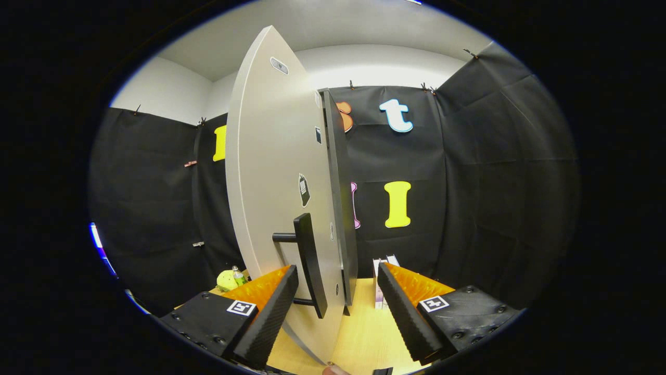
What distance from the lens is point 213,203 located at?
0.940m

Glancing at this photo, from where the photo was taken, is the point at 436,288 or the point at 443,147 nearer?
the point at 436,288

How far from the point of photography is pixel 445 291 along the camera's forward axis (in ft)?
0.251

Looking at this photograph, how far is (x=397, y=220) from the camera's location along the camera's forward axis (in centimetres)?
92.3

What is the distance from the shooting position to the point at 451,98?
693 millimetres

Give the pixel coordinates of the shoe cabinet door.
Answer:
(271, 172)

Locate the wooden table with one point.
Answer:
[363,333]

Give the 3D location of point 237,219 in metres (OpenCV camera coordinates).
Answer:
(-0.080, 0.023, 0.119)

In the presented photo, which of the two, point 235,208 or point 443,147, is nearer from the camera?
point 235,208

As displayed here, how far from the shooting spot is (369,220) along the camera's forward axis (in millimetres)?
936

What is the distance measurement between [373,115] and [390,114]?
0.345ft

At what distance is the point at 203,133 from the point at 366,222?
1411 mm

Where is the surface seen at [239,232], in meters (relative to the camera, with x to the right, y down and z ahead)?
(-0.079, 0.036, 0.120)

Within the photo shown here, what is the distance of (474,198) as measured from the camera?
0.681 m

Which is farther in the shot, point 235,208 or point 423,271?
point 423,271

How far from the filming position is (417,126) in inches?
33.90

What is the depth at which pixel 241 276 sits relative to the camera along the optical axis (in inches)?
25.35

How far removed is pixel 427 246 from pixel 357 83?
1288 mm

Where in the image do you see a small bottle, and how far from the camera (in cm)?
(239, 275), 63.7 cm

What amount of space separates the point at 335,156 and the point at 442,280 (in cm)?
111.9

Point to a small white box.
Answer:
[378,291]
